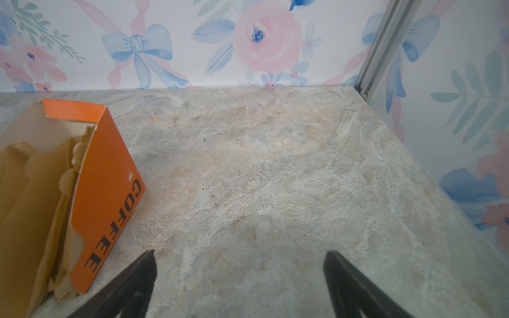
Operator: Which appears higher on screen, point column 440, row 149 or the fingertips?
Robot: Point column 440, row 149 is higher in the picture.
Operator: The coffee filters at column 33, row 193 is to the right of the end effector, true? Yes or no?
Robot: no
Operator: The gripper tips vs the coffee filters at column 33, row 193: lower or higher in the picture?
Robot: The gripper tips are lower in the picture.
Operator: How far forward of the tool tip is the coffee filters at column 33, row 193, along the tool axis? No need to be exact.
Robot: Something like 4cm.
